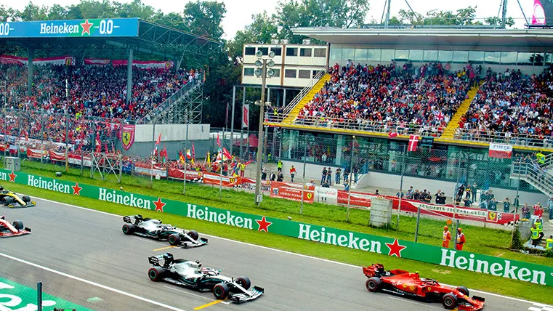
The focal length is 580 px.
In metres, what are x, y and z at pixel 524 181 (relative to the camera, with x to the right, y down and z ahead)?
(13.76, 1.45, 33.01)

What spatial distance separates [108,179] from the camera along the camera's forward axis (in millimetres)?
36023

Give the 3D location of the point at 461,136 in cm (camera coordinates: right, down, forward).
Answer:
(1157, -115, 3703)

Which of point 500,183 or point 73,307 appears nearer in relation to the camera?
point 73,307

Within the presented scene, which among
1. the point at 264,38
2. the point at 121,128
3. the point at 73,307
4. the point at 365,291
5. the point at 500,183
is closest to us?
the point at 73,307

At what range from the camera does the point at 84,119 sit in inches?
1607

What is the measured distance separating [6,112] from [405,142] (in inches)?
1113

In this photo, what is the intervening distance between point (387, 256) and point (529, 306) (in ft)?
20.1

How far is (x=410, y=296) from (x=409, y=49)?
1222 inches

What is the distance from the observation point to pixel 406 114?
4022cm

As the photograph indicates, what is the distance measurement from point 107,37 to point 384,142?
23.7 metres

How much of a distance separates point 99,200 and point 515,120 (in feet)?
83.2

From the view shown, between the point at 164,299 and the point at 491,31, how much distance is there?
3220 cm

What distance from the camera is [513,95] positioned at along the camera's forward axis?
39.4 m

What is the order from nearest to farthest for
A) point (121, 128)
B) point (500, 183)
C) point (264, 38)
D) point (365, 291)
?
point (365, 291), point (500, 183), point (121, 128), point (264, 38)

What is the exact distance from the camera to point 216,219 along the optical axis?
91.6ft

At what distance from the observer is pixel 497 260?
2171 centimetres

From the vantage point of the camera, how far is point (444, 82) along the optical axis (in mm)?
42736

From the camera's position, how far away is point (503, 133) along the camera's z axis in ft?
117

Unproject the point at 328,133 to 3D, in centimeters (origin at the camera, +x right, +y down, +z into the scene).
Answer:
(366, -155, 4133)

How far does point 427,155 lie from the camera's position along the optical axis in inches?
1431

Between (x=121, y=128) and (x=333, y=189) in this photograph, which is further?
(x=121, y=128)

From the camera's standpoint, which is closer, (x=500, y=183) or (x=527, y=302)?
(x=527, y=302)
